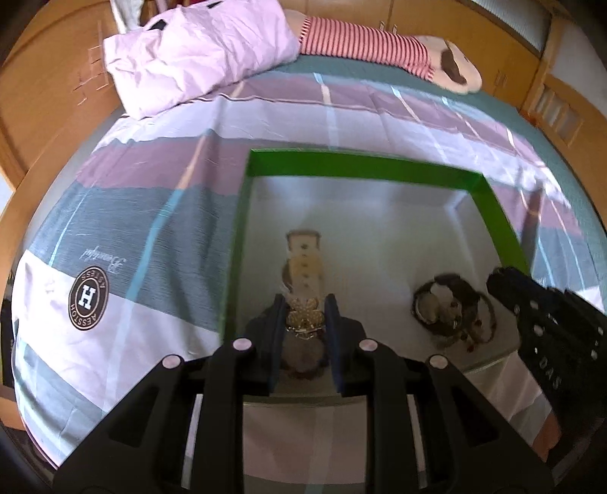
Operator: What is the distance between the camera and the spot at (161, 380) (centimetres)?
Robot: 5.6
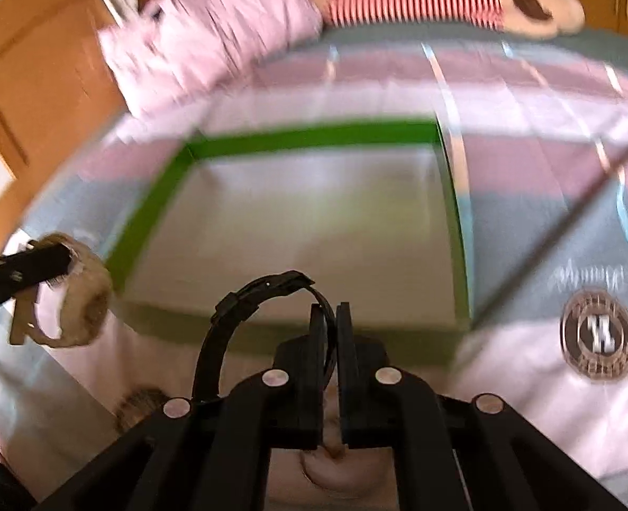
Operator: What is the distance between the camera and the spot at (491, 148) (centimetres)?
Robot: 32.5
